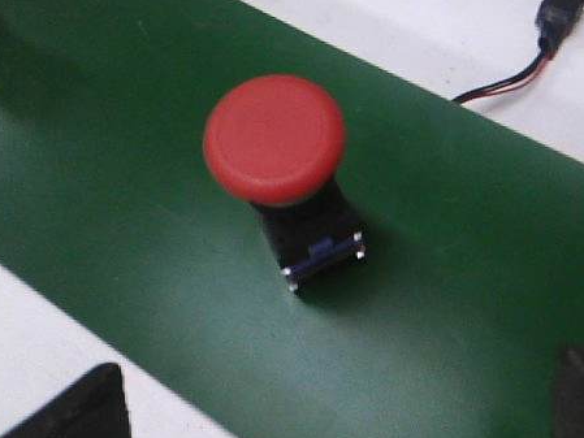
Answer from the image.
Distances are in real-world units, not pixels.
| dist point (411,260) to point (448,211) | 23 mm |
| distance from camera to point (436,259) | 222 mm |
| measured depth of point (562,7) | 328 mm |
